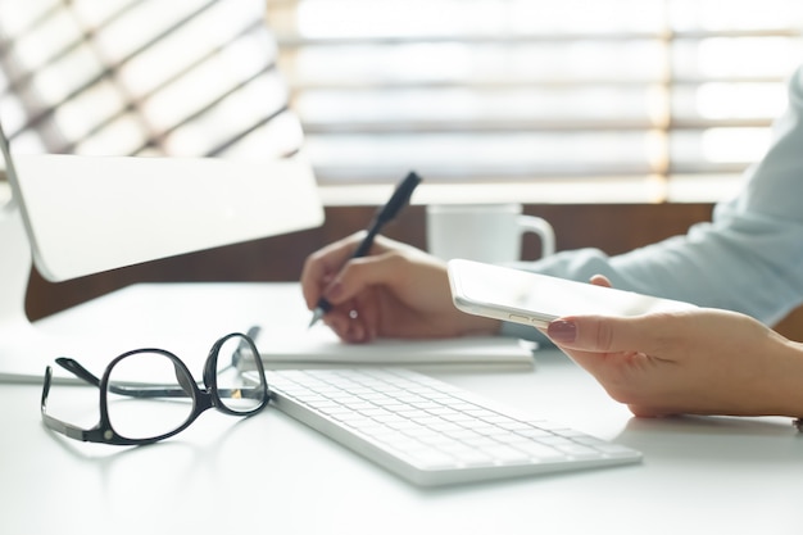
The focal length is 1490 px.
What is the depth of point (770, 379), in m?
0.812
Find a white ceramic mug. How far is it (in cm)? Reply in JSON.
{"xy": [484, 232], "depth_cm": 135.8}
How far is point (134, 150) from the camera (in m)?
0.971
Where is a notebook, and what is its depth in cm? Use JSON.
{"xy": [384, 350], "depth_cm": 101.0}
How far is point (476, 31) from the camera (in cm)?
169.2
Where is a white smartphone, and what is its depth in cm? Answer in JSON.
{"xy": [540, 295], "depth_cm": 86.1}
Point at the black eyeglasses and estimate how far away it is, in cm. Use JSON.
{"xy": [164, 391], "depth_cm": 86.7}
